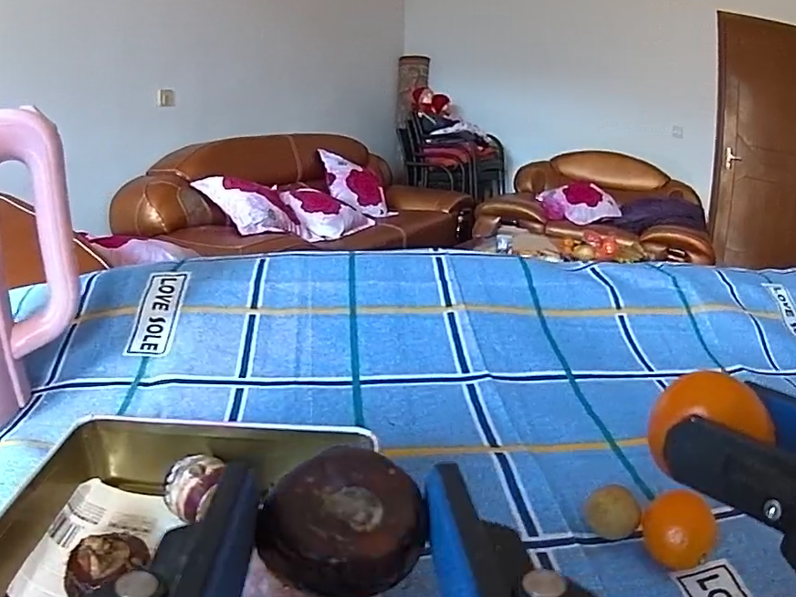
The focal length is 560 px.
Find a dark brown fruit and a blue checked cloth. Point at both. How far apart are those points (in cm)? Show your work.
Dark brown fruit: pixel (343, 523), depth ~ 11.0 cm
Blue checked cloth: pixel (520, 371), depth ~ 38.6 cm
Offset across the image ~ 12.9 cm
Depth offset = 38.6 - 11.0 = 27.6 cm
Total distance = sqrt(offset across the image**2 + depth offset**2) = sqrt(12.9**2 + 27.6**2) = 30.5 cm
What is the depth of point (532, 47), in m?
3.773
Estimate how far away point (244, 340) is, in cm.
41.5
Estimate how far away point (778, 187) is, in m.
3.098
